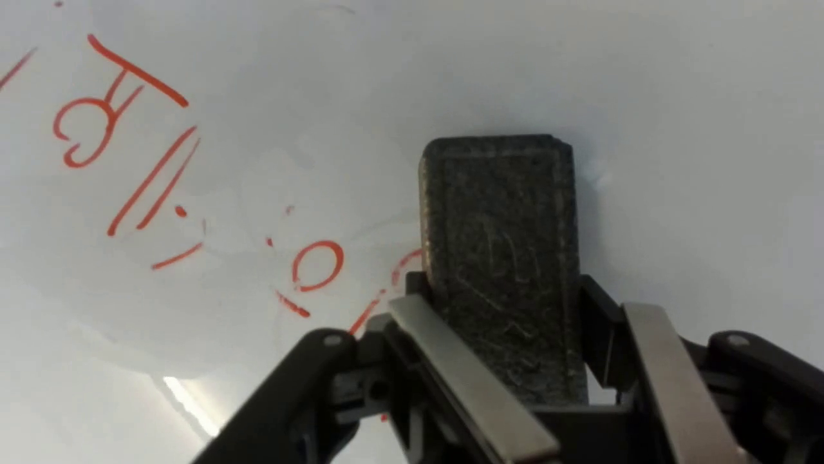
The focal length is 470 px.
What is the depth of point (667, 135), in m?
0.178
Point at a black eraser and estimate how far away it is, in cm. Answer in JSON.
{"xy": [499, 192], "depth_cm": 15.3}
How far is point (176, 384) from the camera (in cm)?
18.8
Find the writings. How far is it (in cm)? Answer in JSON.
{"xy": [149, 182], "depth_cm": 18.9}
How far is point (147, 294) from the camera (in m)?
0.189
